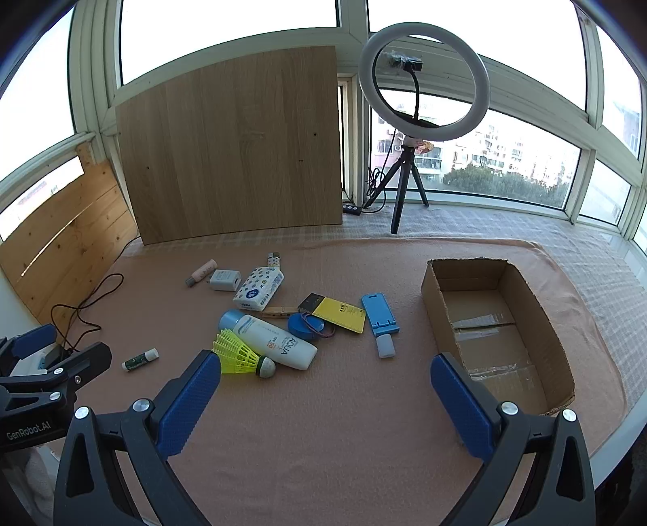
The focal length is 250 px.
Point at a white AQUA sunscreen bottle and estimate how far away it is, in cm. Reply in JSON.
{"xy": [268, 340], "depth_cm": 31.0}
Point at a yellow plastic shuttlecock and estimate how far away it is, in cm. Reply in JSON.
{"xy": [237, 357], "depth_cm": 28.0}
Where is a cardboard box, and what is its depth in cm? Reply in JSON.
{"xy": [486, 317], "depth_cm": 33.6}
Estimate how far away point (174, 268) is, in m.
0.48
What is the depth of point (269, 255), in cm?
46.8
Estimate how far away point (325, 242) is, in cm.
50.2
